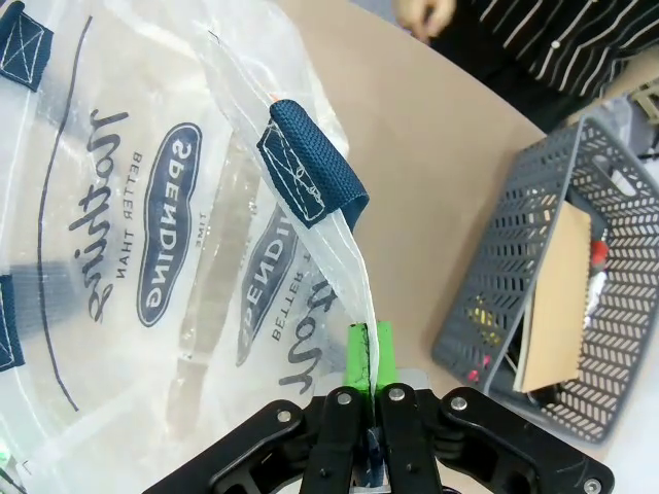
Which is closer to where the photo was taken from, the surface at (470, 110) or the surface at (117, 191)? surface at (117, 191)
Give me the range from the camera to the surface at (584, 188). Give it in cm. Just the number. 36.9
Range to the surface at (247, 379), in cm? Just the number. 32.8
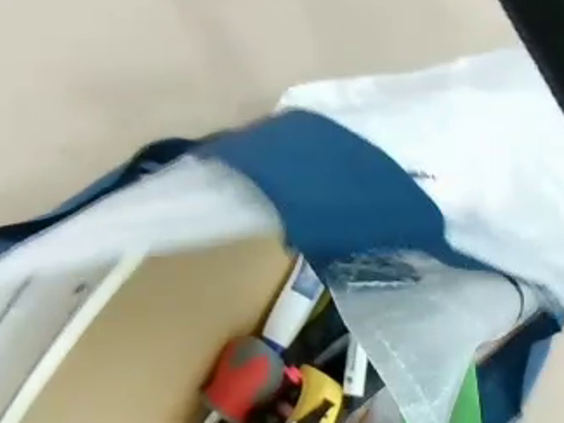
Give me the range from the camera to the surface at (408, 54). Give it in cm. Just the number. 41.0
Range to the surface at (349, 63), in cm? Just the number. 40.2
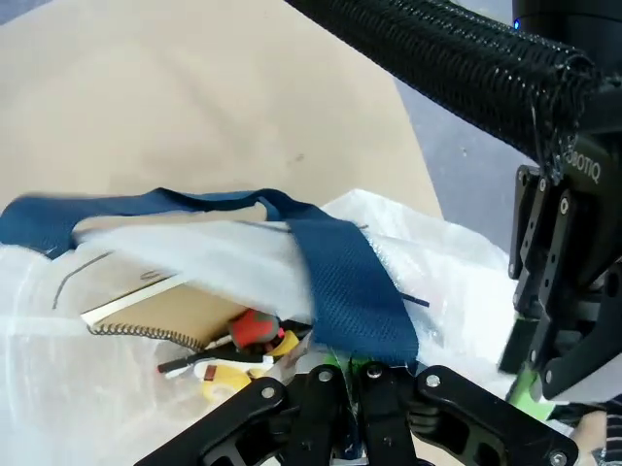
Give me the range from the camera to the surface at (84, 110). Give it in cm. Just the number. 31.6
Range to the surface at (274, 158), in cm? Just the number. 38.4
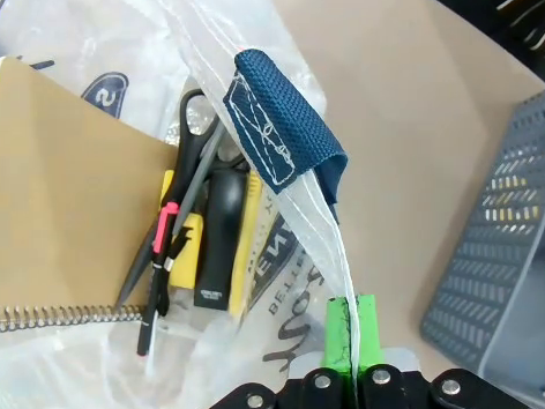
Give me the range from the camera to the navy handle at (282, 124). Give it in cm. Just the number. 13.9
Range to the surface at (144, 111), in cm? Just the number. 37.3
